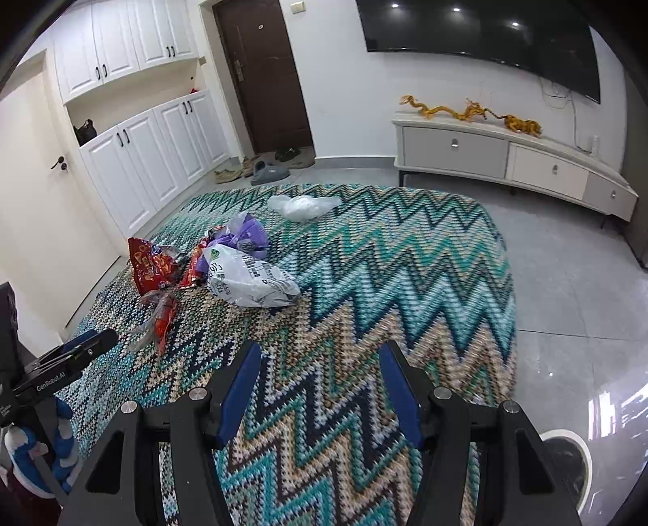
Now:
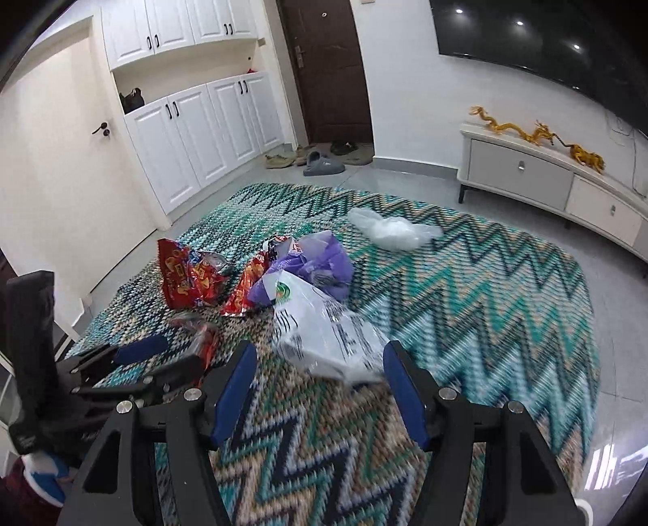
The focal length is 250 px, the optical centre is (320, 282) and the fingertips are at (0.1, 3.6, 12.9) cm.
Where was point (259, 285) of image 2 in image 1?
[201, 258]
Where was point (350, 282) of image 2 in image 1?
[268, 246]
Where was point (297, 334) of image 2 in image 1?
[222, 273]
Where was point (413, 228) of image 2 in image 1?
[314, 201]
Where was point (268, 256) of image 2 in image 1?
[209, 241]
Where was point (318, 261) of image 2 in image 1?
[239, 233]
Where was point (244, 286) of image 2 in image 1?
[192, 264]
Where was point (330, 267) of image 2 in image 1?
[248, 236]
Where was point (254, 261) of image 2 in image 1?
[199, 246]
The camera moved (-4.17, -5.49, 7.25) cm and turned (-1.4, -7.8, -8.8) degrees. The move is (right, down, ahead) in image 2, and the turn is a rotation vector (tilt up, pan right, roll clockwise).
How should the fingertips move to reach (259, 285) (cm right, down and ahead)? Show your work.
In image 1: (201, 258)
Lens distortion: too large to triangulate
Depth ≈ 20.7 cm
Right of the camera = (x − centre x) × depth / focal length = (259 − 320) × 20.7 / 250 = -5.1 cm
Down from the camera = (y − centre y) × depth / focal length = (285 − 282) × 20.7 / 250 = 0.2 cm
Offset = (right, down, depth) − fingertips = (-5.1, 0.2, 20.7) − (0.1, 3.6, 12.9) = (-5.2, -3.4, 7.8) cm
Between the fingers? no
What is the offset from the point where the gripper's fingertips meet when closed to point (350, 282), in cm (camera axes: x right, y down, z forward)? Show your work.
In image 1: (268, 246)
Lens distortion: small
With the camera's turn undone = (268, 246) rotated by (1.4, 7.8, 8.8) degrees = (309, 236)
Disparity in y = 236 − 282 = -46 px
Pixels from centre = 236 − 282 = -46 px
Depth = (focal length × move down − pixels from centre × move ahead) / disparity = (250 × (-5.49) − (-46) × 7.25) / (-46) = (-1372.5 − (-333.5)) / (-46) = -1039 / (-46) = 22.6 cm
Right of the camera = (x − centre x) × depth / focal length = (350 − 320) × 22.6 / 250 = 2.7 cm
Down from the camera = (y − centre y) × depth / focal length = (282 − 282) × 22.6 / 250 = 0.0 cm
Offset = (right, down, depth) − fingertips = (2.7, 0.0, 22.6) − (0.1, 3.6, 12.9) = (2.6, -3.6, 9.7) cm
Between the fingers? no
